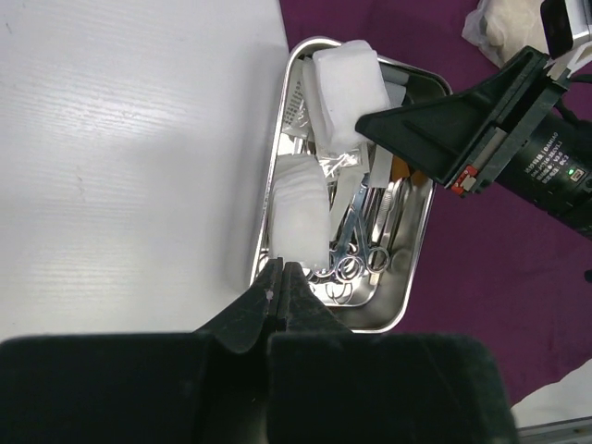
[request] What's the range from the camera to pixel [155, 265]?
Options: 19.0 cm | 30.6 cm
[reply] 30.6 cm
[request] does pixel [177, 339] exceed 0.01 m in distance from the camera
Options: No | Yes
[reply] Yes
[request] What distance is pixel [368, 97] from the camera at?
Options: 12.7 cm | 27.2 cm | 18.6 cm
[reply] 27.2 cm
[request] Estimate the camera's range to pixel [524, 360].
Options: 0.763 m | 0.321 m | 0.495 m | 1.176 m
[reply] 0.495 m
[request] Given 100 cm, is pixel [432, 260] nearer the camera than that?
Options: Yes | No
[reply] Yes
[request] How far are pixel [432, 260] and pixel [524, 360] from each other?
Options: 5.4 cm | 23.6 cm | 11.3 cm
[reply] 23.6 cm
